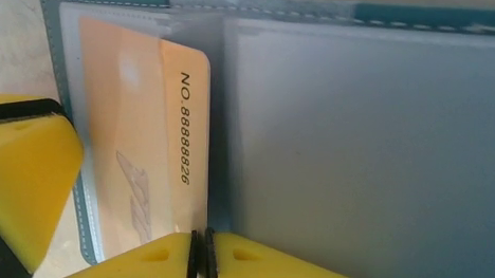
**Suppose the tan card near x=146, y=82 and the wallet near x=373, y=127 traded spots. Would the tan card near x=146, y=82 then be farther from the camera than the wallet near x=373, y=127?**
No.

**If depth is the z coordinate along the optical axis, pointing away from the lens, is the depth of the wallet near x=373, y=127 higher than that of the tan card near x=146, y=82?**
No.

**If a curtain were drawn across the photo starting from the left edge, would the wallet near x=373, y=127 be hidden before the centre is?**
No.

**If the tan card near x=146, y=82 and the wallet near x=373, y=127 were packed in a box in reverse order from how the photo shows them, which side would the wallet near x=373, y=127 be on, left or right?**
Left.

